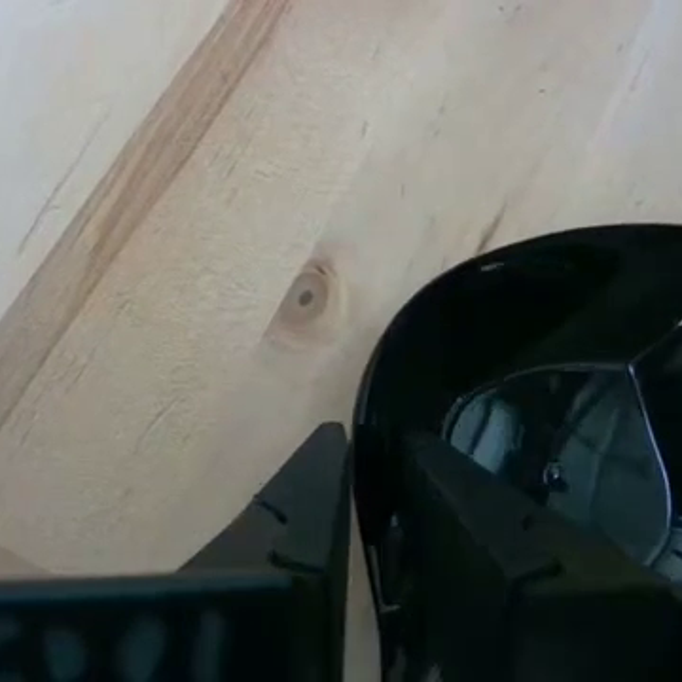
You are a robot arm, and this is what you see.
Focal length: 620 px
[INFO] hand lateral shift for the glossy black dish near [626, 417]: Right: 4.4cm
